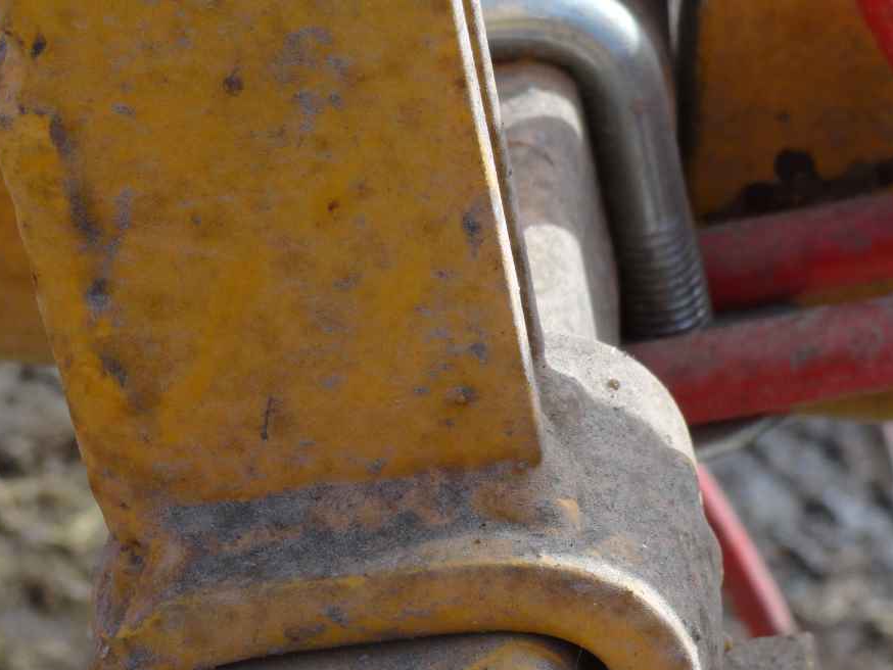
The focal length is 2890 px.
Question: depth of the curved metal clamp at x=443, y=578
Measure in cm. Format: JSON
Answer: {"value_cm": 34.2}

